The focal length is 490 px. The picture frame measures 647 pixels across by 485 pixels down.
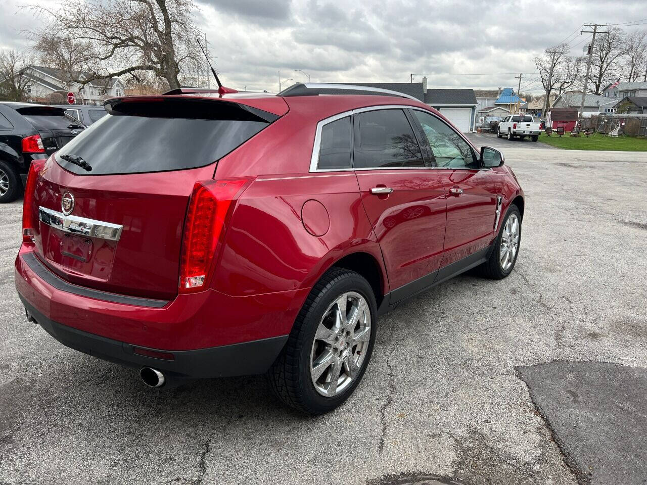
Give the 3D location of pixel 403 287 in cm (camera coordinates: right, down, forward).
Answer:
(53, 30, 320)

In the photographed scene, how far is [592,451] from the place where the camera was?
235 centimetres

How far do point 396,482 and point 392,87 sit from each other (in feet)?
192

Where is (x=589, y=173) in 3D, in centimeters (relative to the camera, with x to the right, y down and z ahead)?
(813, -213, 1487)

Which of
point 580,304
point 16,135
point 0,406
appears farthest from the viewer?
point 16,135

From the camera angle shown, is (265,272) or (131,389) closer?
(265,272)

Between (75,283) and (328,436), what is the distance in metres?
1.46

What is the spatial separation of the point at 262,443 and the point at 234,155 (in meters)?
1.41

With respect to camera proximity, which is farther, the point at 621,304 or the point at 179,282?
the point at 621,304

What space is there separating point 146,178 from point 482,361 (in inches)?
94.4

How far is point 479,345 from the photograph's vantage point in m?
3.48

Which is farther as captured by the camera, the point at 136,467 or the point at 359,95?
the point at 359,95

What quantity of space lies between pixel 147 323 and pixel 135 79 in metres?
29.8

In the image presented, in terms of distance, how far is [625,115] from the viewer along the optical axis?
50094 millimetres

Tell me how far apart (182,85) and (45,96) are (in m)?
52.7

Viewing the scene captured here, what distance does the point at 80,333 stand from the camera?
2.23 meters

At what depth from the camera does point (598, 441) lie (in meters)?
2.43

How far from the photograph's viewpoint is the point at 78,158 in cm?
250

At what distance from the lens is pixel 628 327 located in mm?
3818

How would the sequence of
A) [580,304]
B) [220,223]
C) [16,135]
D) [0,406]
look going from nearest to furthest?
[220,223] < [0,406] < [580,304] < [16,135]

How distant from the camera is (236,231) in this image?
81.0 inches

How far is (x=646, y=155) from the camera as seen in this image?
2369 cm

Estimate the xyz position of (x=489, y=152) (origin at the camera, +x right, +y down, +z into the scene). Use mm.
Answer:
(1435, -778, 4211)
